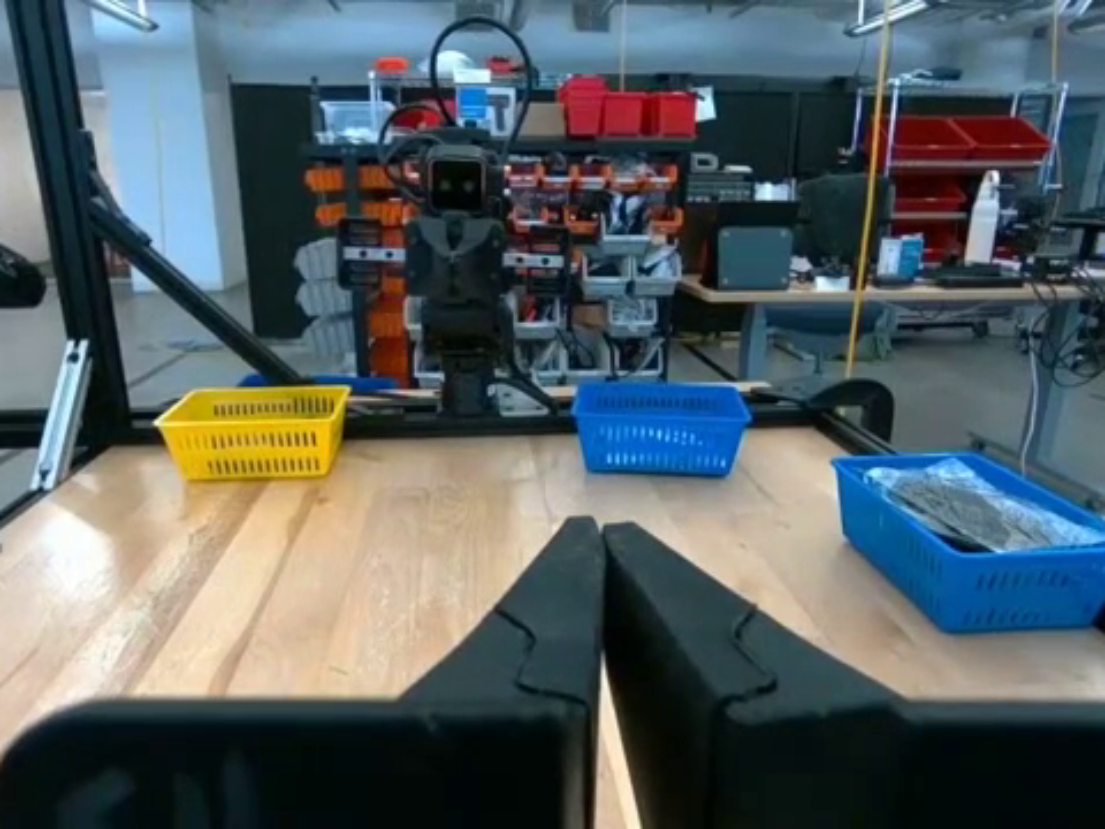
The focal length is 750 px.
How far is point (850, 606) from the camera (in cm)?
46.2
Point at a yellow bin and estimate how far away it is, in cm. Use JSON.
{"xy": [245, 434], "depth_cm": 64.4}
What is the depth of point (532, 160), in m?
2.244
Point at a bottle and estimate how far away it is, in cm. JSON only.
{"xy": [986, 206], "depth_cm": 271.5}
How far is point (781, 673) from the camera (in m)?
0.062
